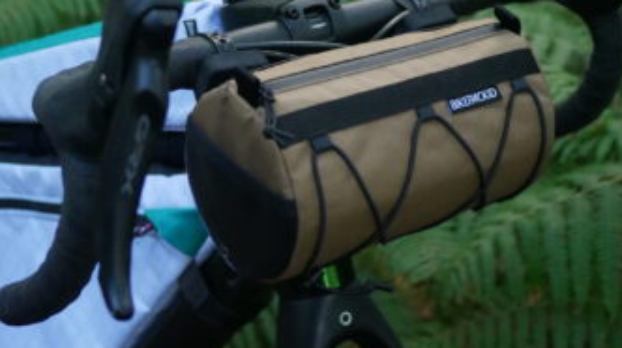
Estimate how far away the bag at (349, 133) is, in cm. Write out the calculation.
Opposite edges: (198, 205), (542, 73)
True size ~ 25.6 cm
Size in pixels = sqrt((542 - 198)**2 + (205 - 73)**2) = 368 px
Focal length ~ 1280 px
Depth = focal length * true size / size in pixels = 1280 * 25.6 / 368 = 89.0 cm
